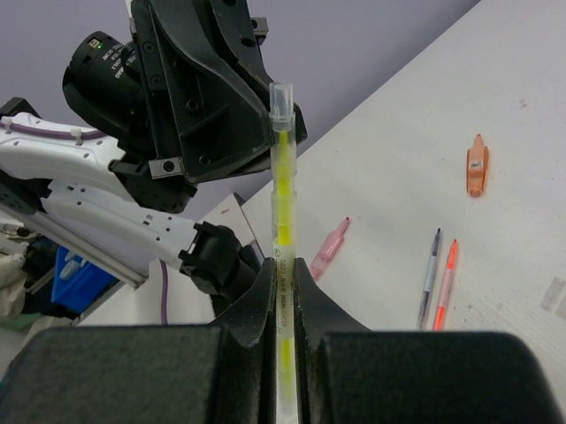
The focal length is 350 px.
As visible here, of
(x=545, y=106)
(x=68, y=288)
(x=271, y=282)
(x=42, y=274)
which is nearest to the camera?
(x=271, y=282)

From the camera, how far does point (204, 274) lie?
48.9 centimetres

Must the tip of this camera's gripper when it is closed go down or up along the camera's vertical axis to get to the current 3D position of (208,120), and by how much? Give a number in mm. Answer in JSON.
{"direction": "up", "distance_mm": 64}

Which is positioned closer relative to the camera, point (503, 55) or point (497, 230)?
point (497, 230)

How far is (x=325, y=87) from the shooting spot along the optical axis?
29.57 inches

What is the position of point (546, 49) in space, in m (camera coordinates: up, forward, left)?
(0.264, 0.540, -0.404)

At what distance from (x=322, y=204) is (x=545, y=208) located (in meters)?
0.328

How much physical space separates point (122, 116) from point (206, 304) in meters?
0.441

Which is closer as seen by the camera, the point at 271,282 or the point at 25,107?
the point at 271,282

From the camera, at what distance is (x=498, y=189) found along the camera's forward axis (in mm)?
444

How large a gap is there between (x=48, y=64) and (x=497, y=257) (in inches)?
27.88

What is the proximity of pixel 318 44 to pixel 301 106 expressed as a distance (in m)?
0.126

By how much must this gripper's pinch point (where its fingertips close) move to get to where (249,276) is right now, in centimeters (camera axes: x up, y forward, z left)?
(-7.5, 39.6, 6.1)

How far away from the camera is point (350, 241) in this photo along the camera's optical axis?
20.99 inches

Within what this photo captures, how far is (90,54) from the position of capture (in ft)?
0.775

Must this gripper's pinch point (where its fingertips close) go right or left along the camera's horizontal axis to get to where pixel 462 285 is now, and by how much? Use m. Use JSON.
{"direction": "right", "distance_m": 0.200}

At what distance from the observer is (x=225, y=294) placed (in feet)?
1.758

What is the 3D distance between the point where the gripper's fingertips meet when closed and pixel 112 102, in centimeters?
18.8

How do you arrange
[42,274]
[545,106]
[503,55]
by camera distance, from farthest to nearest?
[42,274] > [503,55] > [545,106]

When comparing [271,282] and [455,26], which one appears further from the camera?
[455,26]

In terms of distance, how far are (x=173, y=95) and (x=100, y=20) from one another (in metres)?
0.512

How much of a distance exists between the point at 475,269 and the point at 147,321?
1.995 ft

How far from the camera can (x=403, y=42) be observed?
0.760m

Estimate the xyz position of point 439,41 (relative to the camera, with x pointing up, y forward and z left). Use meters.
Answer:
(0.369, 0.722, -0.315)

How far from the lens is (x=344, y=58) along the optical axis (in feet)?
2.404

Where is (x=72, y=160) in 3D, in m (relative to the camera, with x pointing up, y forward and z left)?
(0.058, 0.347, 0.218)

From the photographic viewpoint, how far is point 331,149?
70.8 cm
